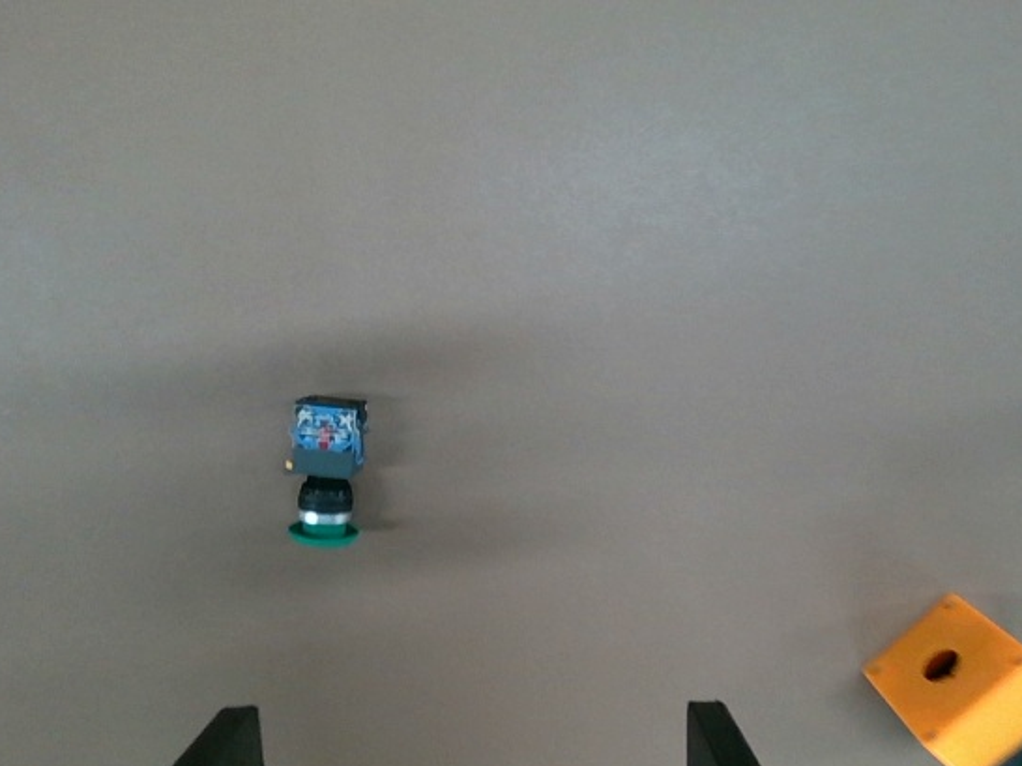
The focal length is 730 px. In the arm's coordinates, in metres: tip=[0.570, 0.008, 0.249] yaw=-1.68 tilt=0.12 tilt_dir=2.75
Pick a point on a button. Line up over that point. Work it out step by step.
Button: pixel (326, 467)
Going straight down, the gripper lands at: (513, 456)
Offset right in the image ≈ -0.098 m
Offset up in the image ≈ 0.002 m
Image right, in the arm's axes = (cos(yaw), sin(yaw)) = (cos(-1.68), sin(-1.68)) = (-0.109, -0.994)
Image up, in the arm's axes = (-sin(yaw), cos(yaw)) = (0.994, -0.109)
Move = offset right × image right + offset up × image up = -0.098 × (-0.109, -0.994) + 0.002 × (0.994, -0.109) = (0.013, 0.097) m
Target = tip + move = (0.570, 0.008) + (0.013, 0.097) = (0.583, 0.105) m
Length of the move = √(0.013² + 0.097²) = 0.098 m
Lined up before moving (within 0.02 m)? 0.098 ≥ 0.02, so no
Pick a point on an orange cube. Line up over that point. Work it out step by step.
Orange cube: pixel (981, 707)
Going straight down, the gripper lands at: (513, 456)
Offset right in the image ≈ 0.235 m
Offset up in the image ≈ -0.115 m
Image right, in the arm's axes = (cos(yaw), sin(yaw)) = (cos(-1.68), sin(-1.68)) = (-0.109, -0.994)
Image up, in the arm's axes = (-sin(yaw), cos(yaw)) = (0.994, -0.109)
Move = offset right × image right + offset up × image up = 0.235 × (-0.109, -0.994) + (-0.115) × (0.994, -0.109) = (-0.140, -0.221) m
Target = tip + move = (0.570, 0.008) + (-0.140, -0.221) = (0.430, -0.213) m
Length of the move = √((-0.140)² + (-0.221)²) = 0.262 m
Lined up before moving (within 0.02 m)? 0.262 ≥ 0.02, so no
